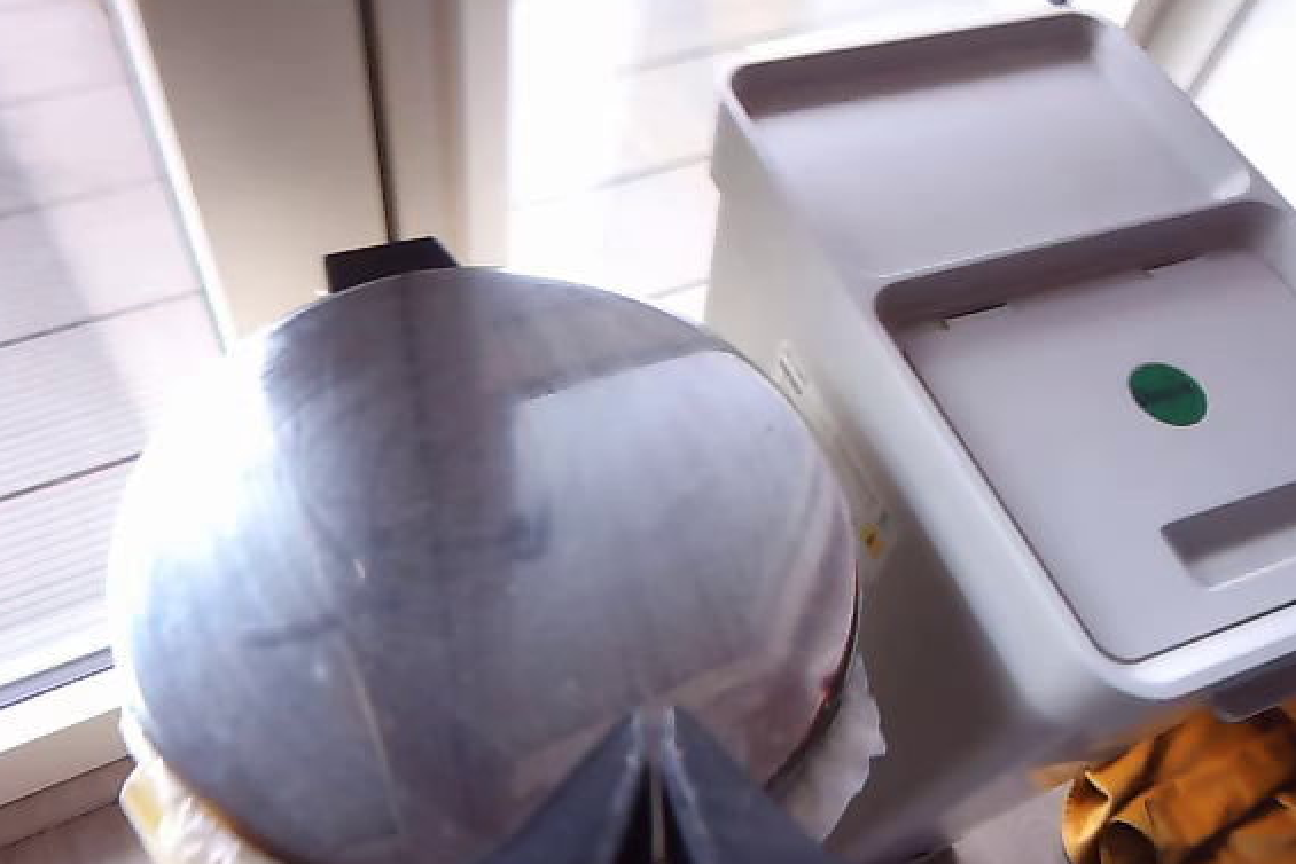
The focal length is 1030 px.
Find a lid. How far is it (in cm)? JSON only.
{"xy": [462, 516], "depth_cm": 40.4}
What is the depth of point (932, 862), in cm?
104.2
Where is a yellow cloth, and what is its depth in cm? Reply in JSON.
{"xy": [1223, 803], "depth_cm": 106.6}
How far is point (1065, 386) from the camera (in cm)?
46.5
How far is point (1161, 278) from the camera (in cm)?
50.6
